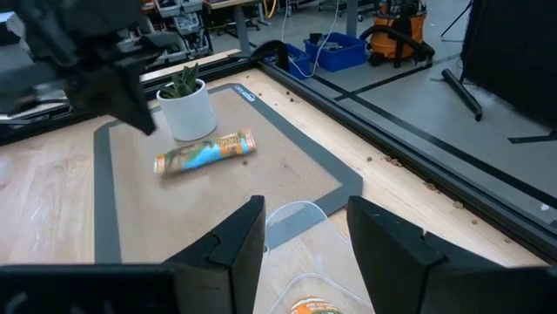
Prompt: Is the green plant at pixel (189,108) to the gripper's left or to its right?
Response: left

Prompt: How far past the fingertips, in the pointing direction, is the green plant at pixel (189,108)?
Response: about 32.1 cm

